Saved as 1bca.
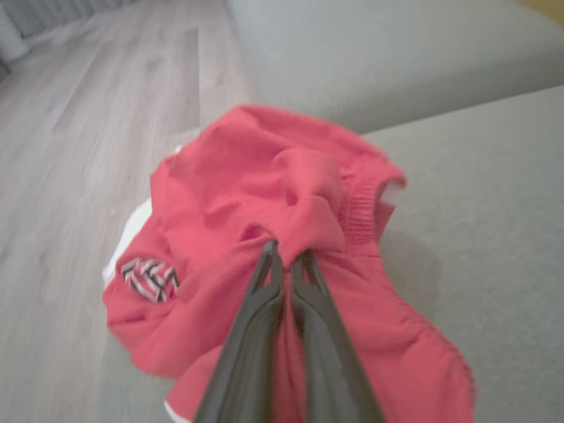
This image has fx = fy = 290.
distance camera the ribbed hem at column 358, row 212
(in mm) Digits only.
155
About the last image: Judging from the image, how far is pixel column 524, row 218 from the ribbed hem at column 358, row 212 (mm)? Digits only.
174
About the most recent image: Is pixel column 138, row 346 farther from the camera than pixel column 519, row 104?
no
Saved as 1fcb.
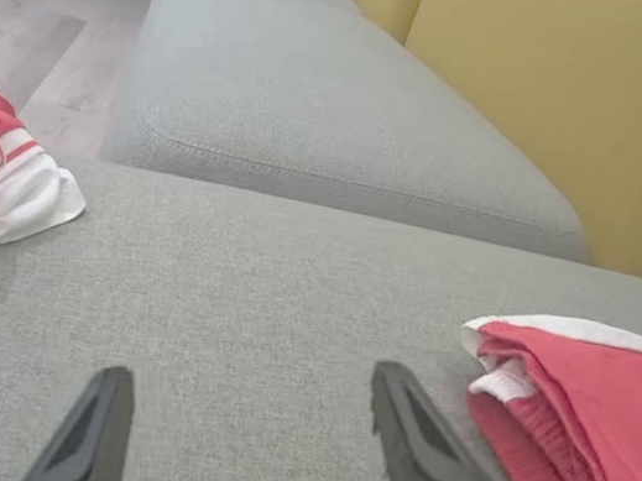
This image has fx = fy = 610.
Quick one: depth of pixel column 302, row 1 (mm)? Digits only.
1433
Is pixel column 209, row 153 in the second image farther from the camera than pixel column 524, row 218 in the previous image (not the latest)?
yes
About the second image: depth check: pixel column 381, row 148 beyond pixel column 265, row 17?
no
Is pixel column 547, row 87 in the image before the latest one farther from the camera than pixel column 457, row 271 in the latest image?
yes
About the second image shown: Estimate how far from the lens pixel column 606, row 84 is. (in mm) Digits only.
875
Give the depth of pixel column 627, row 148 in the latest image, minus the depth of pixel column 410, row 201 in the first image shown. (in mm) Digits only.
538
